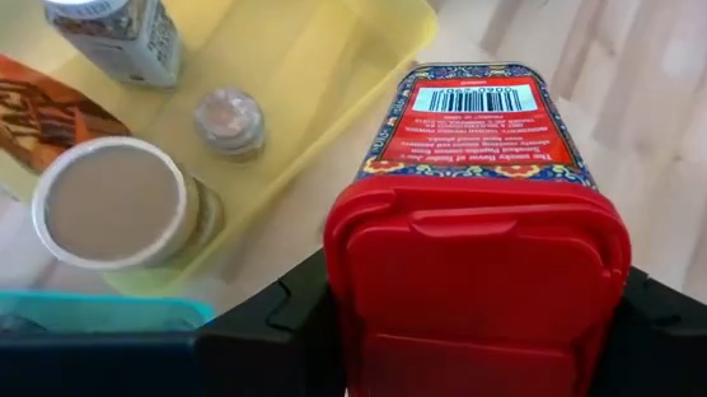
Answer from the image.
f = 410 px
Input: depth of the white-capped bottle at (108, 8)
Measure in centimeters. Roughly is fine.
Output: 20 cm.
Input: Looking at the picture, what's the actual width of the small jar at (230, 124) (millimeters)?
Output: 39 mm.
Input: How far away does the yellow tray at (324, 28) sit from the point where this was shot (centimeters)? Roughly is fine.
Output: 34 cm.
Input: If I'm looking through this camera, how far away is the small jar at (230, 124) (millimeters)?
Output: 246 mm.
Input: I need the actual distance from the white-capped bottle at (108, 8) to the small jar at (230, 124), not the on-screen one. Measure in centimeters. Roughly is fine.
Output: 8 cm.
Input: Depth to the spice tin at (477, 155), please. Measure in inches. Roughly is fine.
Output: 3 in.
